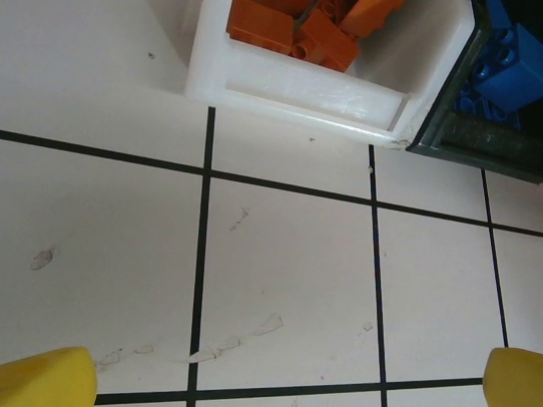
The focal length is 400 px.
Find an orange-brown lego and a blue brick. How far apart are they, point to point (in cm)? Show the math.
Orange-brown lego: at (321, 44), depth ≈ 19.9 cm
Blue brick: at (512, 75), depth ≈ 24.0 cm
Difference across the image ≈ 12.1 cm
Depth difference = 24.0 - 19.9 = 4.1 cm
Straight-line distance = √(difference across the image² + depth difference²) = √(12.1² + 4.1²) = 12.8 cm
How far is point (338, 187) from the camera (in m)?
0.224
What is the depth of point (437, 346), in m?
0.227
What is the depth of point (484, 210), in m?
0.274
